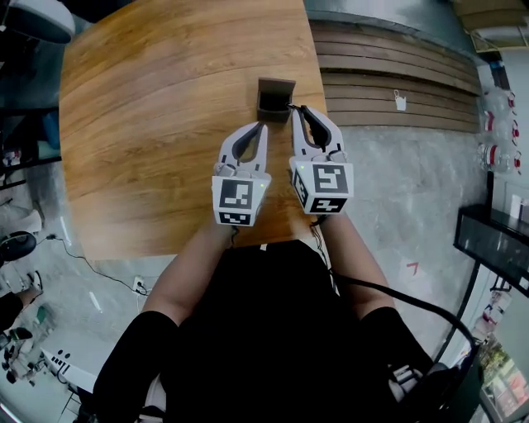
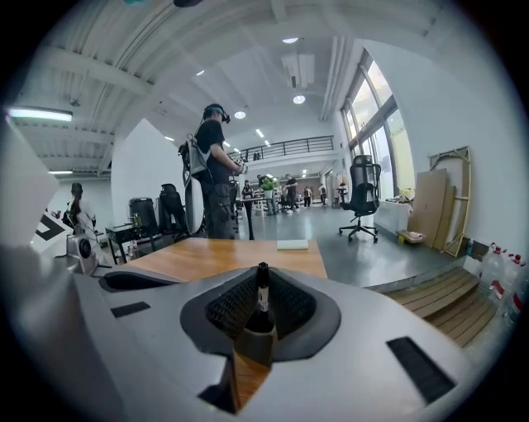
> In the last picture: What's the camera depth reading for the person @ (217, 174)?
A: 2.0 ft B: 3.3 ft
B: 3.3 ft
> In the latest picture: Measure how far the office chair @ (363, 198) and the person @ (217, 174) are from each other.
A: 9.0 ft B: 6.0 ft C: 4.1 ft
B: 6.0 ft
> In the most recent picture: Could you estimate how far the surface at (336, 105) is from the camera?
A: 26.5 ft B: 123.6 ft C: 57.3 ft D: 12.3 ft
D: 12.3 ft
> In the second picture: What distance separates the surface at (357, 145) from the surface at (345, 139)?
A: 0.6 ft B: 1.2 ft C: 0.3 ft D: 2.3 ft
D: 2.3 ft
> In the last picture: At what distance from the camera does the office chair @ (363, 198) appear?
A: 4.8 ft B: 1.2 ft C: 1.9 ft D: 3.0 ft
A: 4.8 ft
